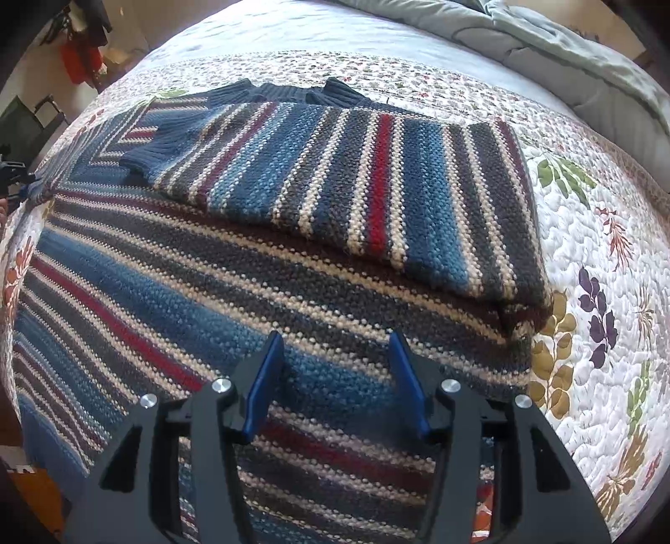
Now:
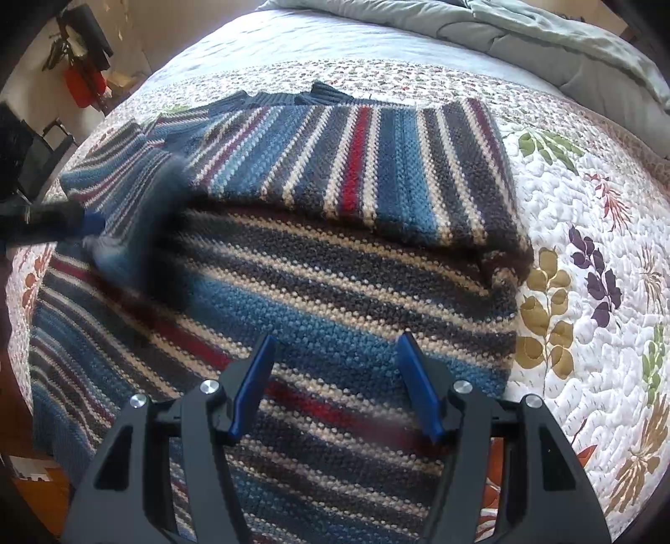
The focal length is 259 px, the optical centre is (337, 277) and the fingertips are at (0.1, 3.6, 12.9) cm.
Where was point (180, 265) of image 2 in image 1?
[176, 290]
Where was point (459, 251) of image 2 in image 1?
[485, 301]
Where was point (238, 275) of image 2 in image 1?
[245, 311]
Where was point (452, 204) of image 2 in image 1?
[483, 249]
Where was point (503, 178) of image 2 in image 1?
[534, 225]
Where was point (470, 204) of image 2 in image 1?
[501, 253]
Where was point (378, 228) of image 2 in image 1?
[407, 272]
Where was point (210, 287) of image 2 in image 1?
[213, 321]
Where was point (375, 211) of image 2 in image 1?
[405, 253]
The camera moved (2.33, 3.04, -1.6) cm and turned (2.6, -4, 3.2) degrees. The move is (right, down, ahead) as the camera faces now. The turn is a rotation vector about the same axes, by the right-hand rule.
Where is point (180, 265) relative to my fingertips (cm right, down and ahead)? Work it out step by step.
Same point in image 1: (176, 290)
Lens distortion: too large to triangulate
Depth by eye ≈ 17.3 cm
Right of the camera ≈ -12.0 cm
Down from the camera ≈ -1.0 cm
Offset = (right, down, depth) − fingertips = (-12.0, -1.0, 17.3) − (0.1, 3.6, 12.9) = (-12.1, -4.6, 4.4) cm
Is that point where the fingertips would close? no
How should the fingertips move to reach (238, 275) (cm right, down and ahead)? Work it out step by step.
Same point in image 1: (245, 311)
Lens distortion: small
With the camera's turn undone = (245, 311) rotated by (-2.6, 4, -3.2) degrees = (267, 327)
Shift in y = 327 − 275 = 52 px
Pixels from centre = 327 − 277 = 50 px
Depth = (focal length × move down − pixels from centre × move ahead) / shift = (259 × 3.04 − 50 × (-1.6)) / 52 = (787.36 − (-80)) / 52 = 867.36 / 52 = 16.7 cm
Right of the camera ≈ -6.7 cm
Down from the camera ≈ -0.1 cm
Offset = (right, down, depth) − fingertips = (-6.7, -0.1, 16.7) − (0.1, 3.6, 12.9) = (-6.8, -3.7, 3.8) cm
Is that point where the fingertips would close? no
